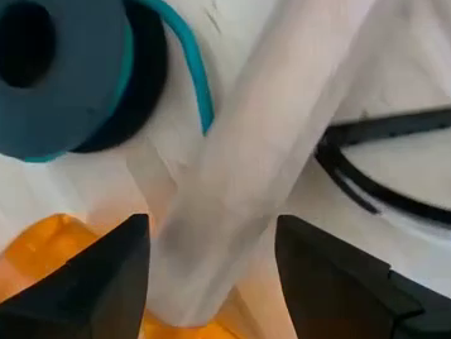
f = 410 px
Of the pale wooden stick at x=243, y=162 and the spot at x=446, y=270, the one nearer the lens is the pale wooden stick at x=243, y=162.
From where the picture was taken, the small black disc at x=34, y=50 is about 11.8 centimetres away.
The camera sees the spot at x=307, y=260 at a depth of 8.8 centimetres.
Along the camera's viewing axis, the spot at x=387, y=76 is 13.3 centimetres out.
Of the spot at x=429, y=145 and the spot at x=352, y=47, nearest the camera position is the spot at x=352, y=47.
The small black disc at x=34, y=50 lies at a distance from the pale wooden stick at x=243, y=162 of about 7.2 centimetres.
